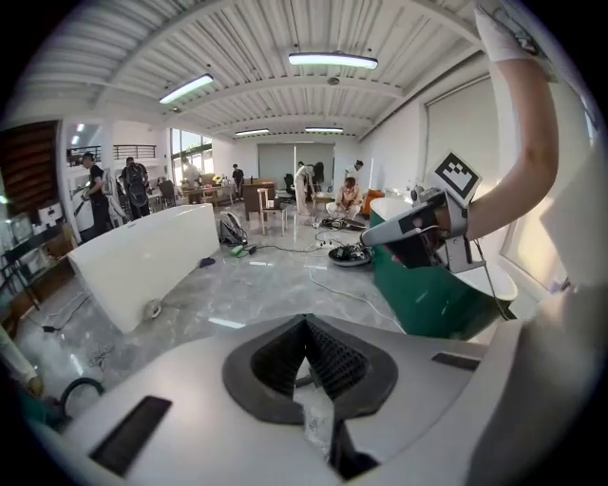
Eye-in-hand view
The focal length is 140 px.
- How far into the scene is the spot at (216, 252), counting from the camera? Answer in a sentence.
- The distance between the lens and the spot at (216, 252) is 1.61 meters.
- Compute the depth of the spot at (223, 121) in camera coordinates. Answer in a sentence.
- The camera is separated from the spot at (223, 121) by 3.41 meters.
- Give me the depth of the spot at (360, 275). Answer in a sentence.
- The range from the camera to the spot at (360, 275) is 1.26 meters.
